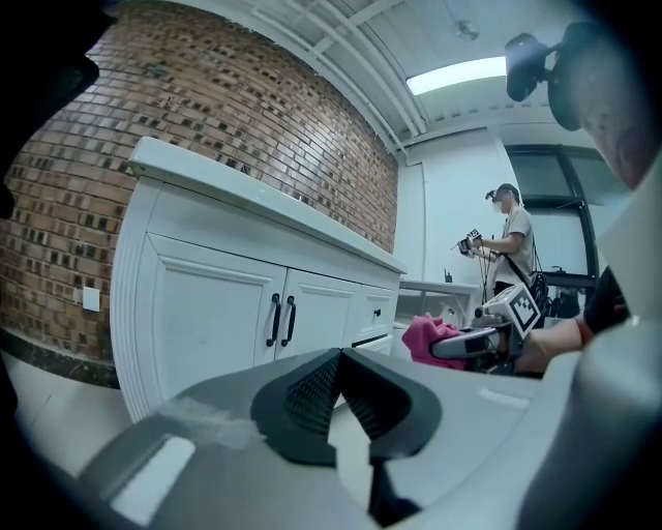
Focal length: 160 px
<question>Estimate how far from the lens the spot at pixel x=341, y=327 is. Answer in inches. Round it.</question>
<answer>20 in</answer>
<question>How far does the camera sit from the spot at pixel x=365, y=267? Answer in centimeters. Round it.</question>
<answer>57 cm</answer>
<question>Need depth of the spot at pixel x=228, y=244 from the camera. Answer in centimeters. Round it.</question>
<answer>26 cm</answer>
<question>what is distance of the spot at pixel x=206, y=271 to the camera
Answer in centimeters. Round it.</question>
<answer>24 cm</answer>
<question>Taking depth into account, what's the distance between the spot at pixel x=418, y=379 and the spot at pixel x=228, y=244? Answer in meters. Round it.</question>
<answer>0.33 m</answer>
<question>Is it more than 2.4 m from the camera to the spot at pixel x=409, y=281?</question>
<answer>no</answer>
